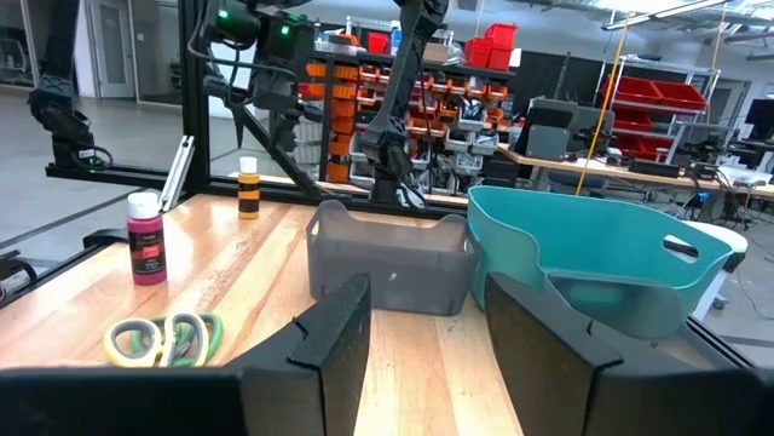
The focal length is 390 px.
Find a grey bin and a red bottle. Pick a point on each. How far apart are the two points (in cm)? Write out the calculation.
Grey bin: pixel (387, 260), depth ≈ 41.5 cm
Red bottle: pixel (146, 239), depth ≈ 41.5 cm
Difference in the image plane ≈ 26.0 cm
Depth difference = 41.5 − 41.5 = 0.0 cm
Straight-line distance = √(difference in the image plane² + depth difference²) = √(26.0² + 0.0²) = 26.0 cm
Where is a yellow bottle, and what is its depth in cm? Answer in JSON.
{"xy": [248, 190], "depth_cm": 65.4}
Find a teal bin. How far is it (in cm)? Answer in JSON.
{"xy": [599, 260], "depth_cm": 61.6}
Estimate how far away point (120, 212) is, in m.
2.705
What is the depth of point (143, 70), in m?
4.783
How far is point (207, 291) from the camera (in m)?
0.433
